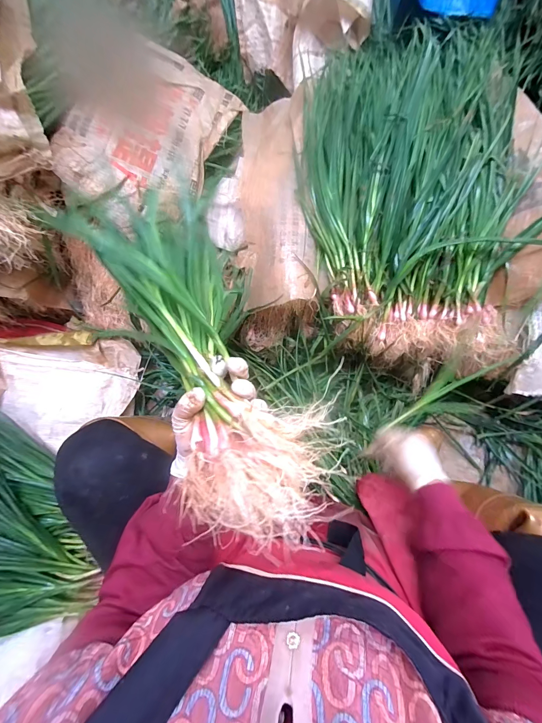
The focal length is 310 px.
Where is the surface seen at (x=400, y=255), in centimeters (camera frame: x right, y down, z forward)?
(24.5, -20.0, 58.1)

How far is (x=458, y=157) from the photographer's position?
0.564 meters

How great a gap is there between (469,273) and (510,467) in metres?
0.515

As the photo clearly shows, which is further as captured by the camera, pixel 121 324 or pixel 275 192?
pixel 121 324

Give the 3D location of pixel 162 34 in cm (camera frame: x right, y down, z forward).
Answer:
(-27.9, -83.9, 79.0)

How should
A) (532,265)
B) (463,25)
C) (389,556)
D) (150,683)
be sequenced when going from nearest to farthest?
(150,683) < (389,556) < (532,265) < (463,25)

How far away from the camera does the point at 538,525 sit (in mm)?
384

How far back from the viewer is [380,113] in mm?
626

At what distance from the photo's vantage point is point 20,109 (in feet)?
1.523

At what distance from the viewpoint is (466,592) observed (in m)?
0.334

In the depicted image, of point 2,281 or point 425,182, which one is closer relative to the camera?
point 425,182

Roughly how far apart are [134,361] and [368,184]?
655mm

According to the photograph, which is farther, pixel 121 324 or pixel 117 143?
pixel 121 324

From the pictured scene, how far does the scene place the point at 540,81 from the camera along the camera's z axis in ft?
1.999

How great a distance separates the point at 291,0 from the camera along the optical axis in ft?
2.530

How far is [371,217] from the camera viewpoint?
0.600 meters

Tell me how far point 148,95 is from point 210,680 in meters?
0.959

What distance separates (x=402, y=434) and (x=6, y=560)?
799 mm

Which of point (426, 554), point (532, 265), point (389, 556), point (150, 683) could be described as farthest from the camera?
point (532, 265)

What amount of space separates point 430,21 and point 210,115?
48.7 centimetres

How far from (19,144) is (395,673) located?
30.13 inches

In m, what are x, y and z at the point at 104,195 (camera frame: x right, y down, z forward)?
(-0.309, -0.308, 0.571)

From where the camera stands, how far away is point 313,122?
654 millimetres
